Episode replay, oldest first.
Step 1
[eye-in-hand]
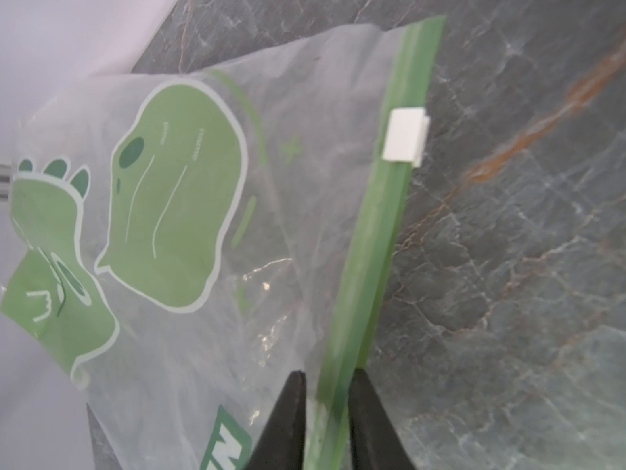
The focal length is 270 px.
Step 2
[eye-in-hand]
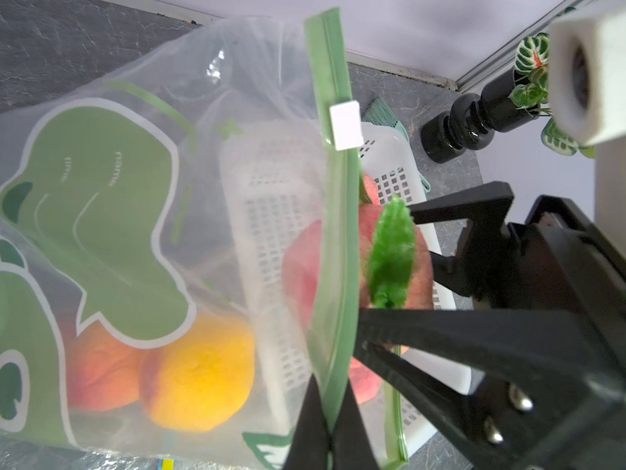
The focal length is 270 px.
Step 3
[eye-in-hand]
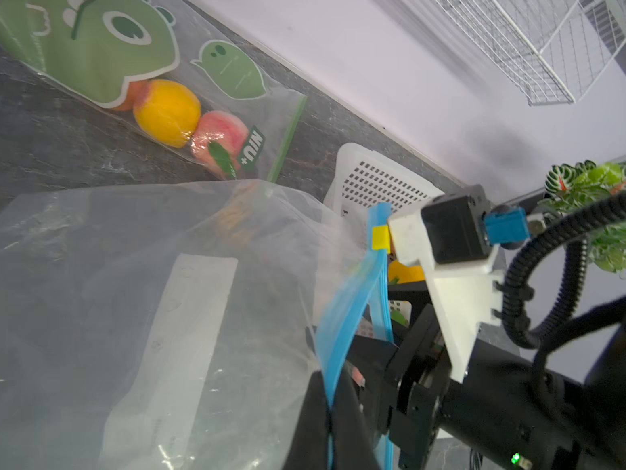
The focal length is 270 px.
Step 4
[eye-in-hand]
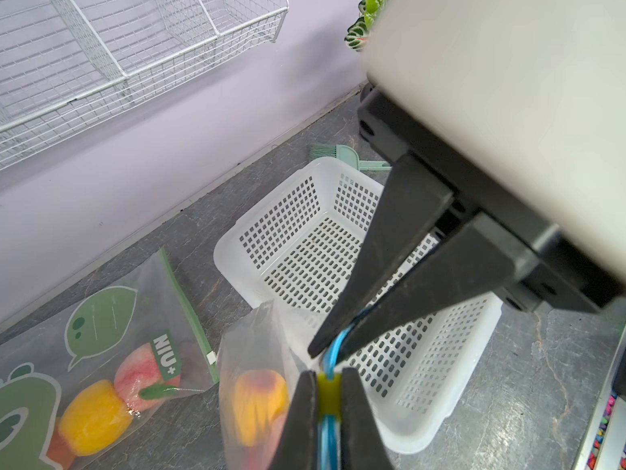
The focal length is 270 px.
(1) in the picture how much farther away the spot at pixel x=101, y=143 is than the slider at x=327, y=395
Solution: Around 0.363 m.
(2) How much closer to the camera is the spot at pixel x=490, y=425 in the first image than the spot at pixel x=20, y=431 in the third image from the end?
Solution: 0.144 m.
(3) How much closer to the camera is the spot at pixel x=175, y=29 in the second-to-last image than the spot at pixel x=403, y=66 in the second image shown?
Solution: 0.236 m.
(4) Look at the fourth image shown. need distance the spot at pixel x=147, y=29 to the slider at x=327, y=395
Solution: Around 0.524 m.
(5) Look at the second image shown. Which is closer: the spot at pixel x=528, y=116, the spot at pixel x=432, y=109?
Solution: The spot at pixel x=528, y=116.
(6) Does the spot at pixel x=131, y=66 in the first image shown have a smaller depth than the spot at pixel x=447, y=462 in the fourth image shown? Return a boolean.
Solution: True
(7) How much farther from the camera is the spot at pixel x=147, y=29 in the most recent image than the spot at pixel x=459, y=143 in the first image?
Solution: 0.308 m.
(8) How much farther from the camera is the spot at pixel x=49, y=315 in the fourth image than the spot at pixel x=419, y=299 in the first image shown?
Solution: 0.362 m.
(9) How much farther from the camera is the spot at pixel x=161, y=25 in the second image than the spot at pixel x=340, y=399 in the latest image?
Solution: 0.270 m.
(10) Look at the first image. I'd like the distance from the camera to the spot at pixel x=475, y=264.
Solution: Around 0.097 m.
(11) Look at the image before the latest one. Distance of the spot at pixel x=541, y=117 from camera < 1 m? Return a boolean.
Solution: True
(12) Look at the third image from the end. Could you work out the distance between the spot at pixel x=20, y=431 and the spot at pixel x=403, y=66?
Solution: Around 0.768 m.
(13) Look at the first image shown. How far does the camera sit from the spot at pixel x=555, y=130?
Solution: Around 0.083 m.
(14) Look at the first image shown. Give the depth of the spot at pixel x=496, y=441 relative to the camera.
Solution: Around 0.094 m.
